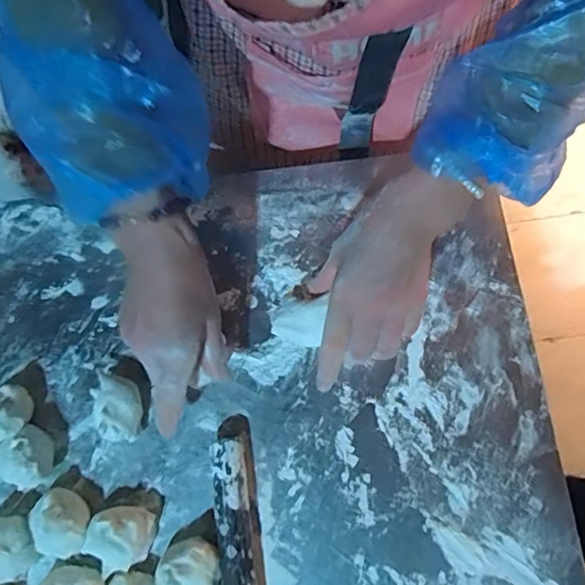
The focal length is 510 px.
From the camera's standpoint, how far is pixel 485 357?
45.3 centimetres

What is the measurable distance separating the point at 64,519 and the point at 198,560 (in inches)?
4.45

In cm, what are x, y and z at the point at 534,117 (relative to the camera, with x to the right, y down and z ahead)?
(15.7, -11.3, 31.9)

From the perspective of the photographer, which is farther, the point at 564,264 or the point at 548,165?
the point at 564,264

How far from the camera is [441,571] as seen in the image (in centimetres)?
41.7

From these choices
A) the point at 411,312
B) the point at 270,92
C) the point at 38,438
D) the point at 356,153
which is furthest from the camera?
the point at 356,153

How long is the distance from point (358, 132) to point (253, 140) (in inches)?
5.10

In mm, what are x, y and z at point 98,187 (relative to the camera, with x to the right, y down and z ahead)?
(-126, -69, 337)

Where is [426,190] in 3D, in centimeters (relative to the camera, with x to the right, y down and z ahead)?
(9.8, -7.5, 36.5)

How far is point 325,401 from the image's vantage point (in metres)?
0.46

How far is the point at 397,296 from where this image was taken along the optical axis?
38.9 centimetres

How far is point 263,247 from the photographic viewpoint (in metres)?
0.49

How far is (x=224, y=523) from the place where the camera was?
416 millimetres

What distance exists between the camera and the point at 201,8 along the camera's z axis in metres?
0.42

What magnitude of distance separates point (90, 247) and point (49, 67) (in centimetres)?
21.4

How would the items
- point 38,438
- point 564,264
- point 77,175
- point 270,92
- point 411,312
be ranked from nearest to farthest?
1. point 77,175
2. point 411,312
3. point 38,438
4. point 270,92
5. point 564,264

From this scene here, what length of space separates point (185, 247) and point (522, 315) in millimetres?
305

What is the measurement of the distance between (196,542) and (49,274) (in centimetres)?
28.2

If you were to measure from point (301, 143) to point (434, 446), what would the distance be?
1.131ft

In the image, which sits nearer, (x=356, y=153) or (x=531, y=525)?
(x=531, y=525)

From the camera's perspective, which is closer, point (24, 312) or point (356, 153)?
point (24, 312)

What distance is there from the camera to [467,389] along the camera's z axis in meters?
0.45

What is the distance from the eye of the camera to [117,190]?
0.34 meters
